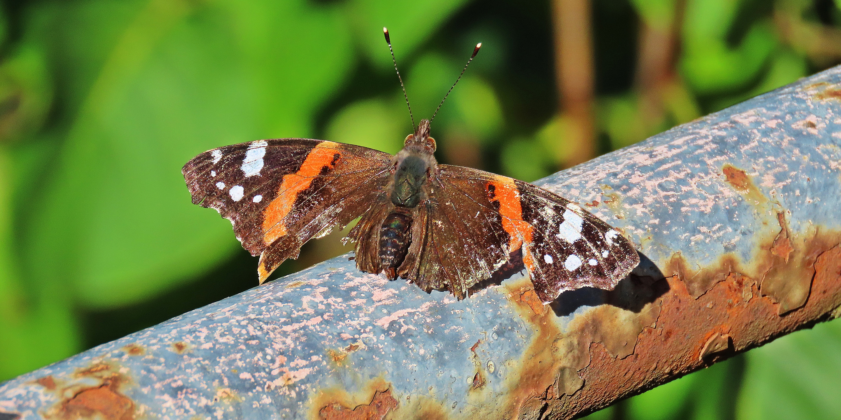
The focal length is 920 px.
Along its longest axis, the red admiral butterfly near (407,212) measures 58 mm.
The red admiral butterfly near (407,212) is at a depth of 117 mm.
